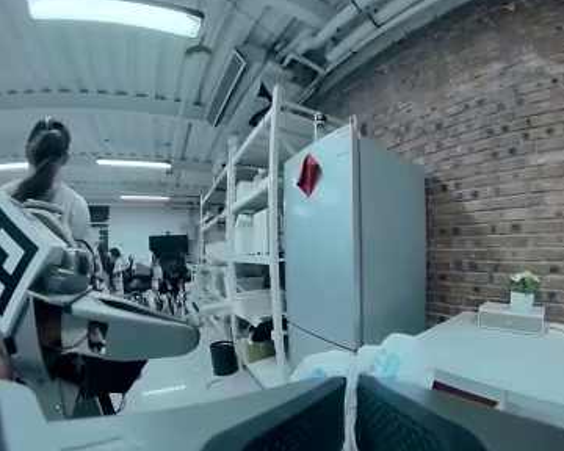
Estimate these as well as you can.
(1) Find the depth of the spot at <149, 296>. In meters, please. Just the number.
Solution: 3.83
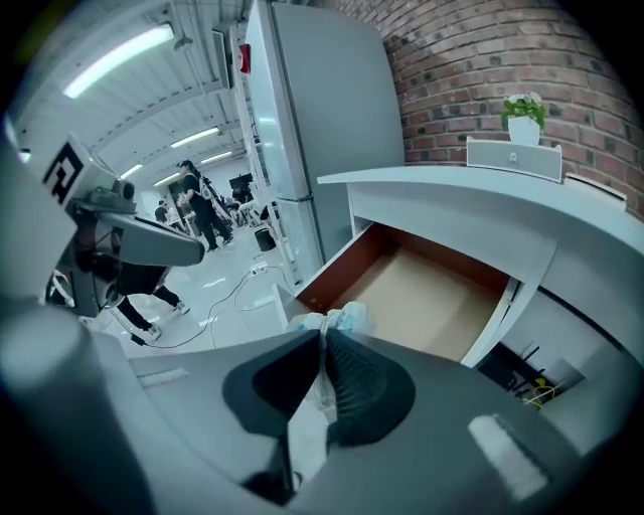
(2) Find the depth of the spot at <252, 246>. In meters, please. Just the number.
Solution: 2.05
